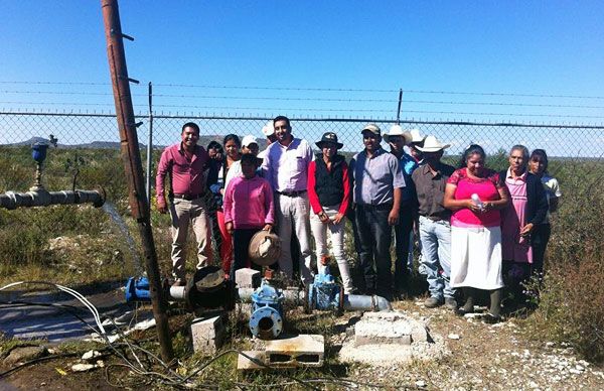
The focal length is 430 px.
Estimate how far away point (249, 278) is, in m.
4.598
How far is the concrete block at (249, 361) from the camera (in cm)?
343.9
